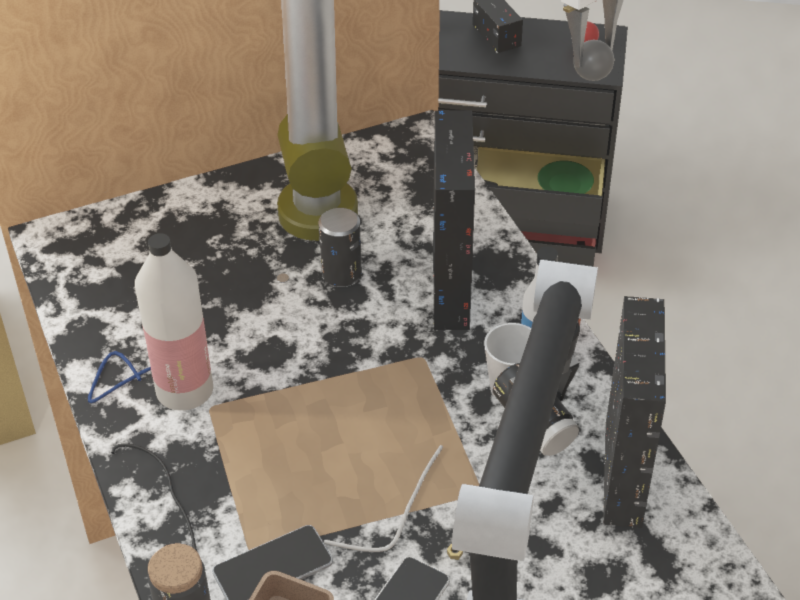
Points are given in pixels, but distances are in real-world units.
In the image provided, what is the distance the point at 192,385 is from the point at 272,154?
601 mm

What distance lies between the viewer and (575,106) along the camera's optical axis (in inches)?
135.02

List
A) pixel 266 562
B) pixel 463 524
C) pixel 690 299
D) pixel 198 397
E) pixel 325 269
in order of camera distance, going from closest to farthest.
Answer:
pixel 463 524, pixel 266 562, pixel 198 397, pixel 325 269, pixel 690 299

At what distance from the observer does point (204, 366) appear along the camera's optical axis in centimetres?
215.7

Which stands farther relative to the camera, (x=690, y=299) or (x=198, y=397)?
(x=690, y=299)

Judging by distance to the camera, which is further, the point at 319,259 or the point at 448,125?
the point at 319,259

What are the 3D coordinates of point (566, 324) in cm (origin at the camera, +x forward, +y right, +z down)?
(173.8, 20.0, 2.9)

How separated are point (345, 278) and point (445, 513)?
1.564 feet

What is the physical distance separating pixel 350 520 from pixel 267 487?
134 millimetres

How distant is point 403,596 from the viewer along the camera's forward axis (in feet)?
6.39

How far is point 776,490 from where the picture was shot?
3.23 meters

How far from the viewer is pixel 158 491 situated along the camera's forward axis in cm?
208.5

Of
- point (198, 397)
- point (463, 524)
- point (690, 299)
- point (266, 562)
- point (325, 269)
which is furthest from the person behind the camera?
point (690, 299)

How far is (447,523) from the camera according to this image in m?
2.04

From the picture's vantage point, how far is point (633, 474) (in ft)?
6.40

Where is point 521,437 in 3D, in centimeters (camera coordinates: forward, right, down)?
(154.3, 12.9, 14.6)

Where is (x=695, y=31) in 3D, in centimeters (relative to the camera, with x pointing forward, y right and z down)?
(445.1, 90.8, -82.5)

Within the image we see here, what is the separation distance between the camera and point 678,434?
131.65 inches

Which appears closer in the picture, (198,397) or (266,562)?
(266,562)

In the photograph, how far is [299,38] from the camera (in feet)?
7.18

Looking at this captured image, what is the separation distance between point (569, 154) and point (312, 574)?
1812mm

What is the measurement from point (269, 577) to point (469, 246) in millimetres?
583

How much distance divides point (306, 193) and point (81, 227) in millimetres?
407
